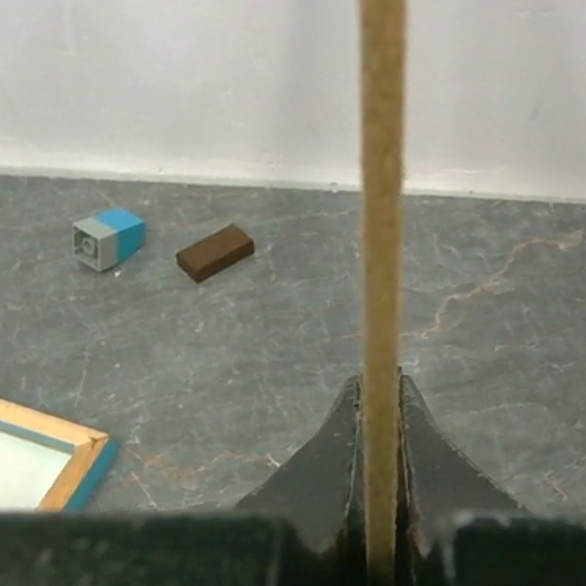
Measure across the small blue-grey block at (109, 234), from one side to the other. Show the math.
Real size ~ 4.8 cm
Opposite edges: (109, 210), (109, 267)
Apparent size = 267 - 210 = 57 px
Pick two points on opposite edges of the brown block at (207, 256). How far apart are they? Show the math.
Real size ~ 5.9 cm
Opposite edges: (183, 270), (246, 236)
Apparent size = sqrt((246 - 183)**2 + (270 - 236)**2) = 72 px
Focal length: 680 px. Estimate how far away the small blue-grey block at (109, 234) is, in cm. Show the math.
Depth = focal length * real size / apparent size = 680 * 4.8 / 57 = 57.3 cm
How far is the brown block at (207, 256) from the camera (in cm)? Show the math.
Depth = focal length * real size / apparent size = 680 * 5.9 / 72 = 55.7 cm
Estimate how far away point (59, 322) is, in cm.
52.8
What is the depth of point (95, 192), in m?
0.630
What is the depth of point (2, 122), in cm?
63.2
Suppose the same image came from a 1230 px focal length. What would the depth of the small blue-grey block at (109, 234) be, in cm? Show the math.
Depth = focal length * real size / apparent size = 1230 * 4.8 / 57 = 103.6 cm
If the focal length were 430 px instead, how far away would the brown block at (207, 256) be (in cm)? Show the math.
Depth = focal length * real size / apparent size = 430 * 5.9 / 72 = 35.2 cm
